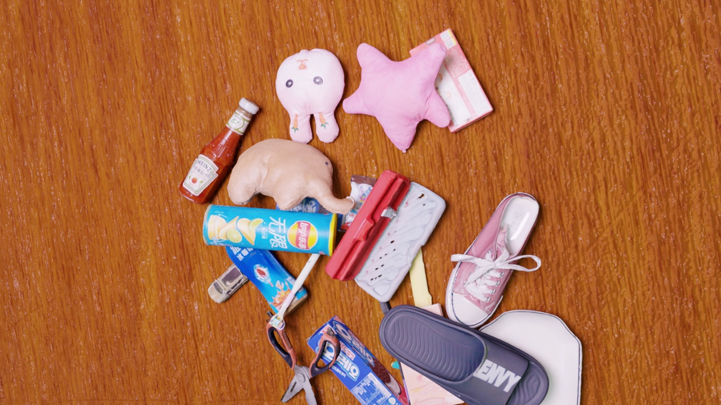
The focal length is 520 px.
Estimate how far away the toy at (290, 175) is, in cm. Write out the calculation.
Edge pixels: (227, 188), (354, 202)
Real span ≈ 21.1 cm
Span in pixels = sqrt((354 - 227)^2 + (202 - 188)^2) = 128 px
Depth = focal length * real span / span in pixels = 520 * 21.1 / 128 = 85.7 cm
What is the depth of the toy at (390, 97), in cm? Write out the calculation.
Edge pixels: (359, 45), (449, 124)
Real span ≈ 19.3 cm
Span in pixels = sqrt((449 - 359)^2 + (124 - 45)^2) = 120 px
Depth = focal length * real span / span in pixels = 520 * 19.3 / 120 = 83.6 cm
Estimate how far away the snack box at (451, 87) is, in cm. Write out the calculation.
Edge pixels: (429, 38), (474, 122)
Real span ≈ 15.3 cm
Span in pixels = sqrt((474 - 429)^2 + (122 - 38)^2) = 95 px
Depth = focal length * real span / span in pixels = 520 * 15.3 / 95 = 83.7 cm
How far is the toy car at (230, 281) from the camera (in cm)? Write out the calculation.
Edge pixels: (211, 298), (240, 271)
Real span ≈ 7.2 cm
Span in pixels = sqrt((240 - 211)^2 + (298 - 271)^2) = 40 px
Depth = focal length * real span / span in pixels = 520 * 7.2 / 40 = 93.6 cm
